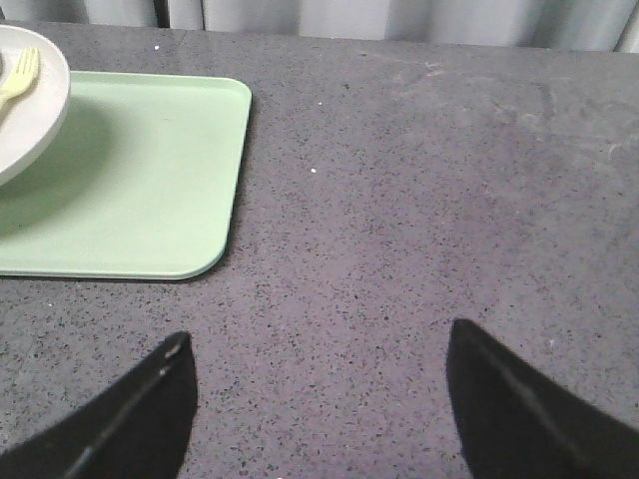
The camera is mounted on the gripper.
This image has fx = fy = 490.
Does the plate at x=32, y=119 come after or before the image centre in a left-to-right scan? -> Before
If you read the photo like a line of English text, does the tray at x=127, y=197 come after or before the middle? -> Before
